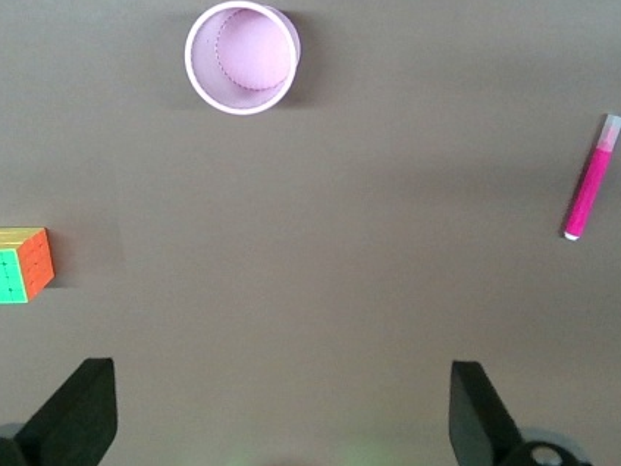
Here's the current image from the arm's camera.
Is the gap between the fingertips and the pink cup smaller than 30 centimeters?
Options: Yes | No
Answer: No
